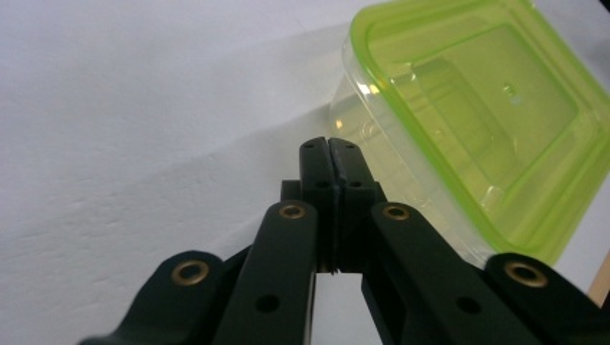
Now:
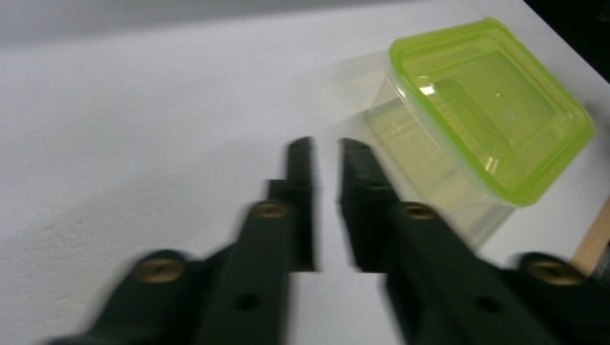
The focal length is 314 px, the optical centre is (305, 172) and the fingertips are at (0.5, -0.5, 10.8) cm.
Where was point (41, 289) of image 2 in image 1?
[75, 270]
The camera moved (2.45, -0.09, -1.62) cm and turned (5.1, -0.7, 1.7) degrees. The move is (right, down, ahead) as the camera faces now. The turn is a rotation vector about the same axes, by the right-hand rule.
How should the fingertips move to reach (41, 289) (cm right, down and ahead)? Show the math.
Same point in image 1: (75, 270)
Lens distortion: small
With the camera's turn undone = (75, 270) rotated by (-5.1, 0.7, -1.7) degrees = (77, 308)
Disparity in x = 77 - 41 = 36 px
Pixels from centre = 77 - 305 = -228 px
Depth = (focal length * move right - pixels from centre * move ahead) / disparity = (314 * 2.45 - (-228) * (-1.62)) / 36 = (769.3 - 369.36) / 36 = 399.94 / 36 = 11.1 cm
Right of the camera ~ -9.5 cm
Down from the camera ~ 4.2 cm
From the fingertips = (right, down, depth) - fingertips = (-9.5, 4.2, 11.1) - (0.5, -0.5, 10.8) = (-10.0, 4.7, 0.3) cm
Is that point where the fingertips would close? no
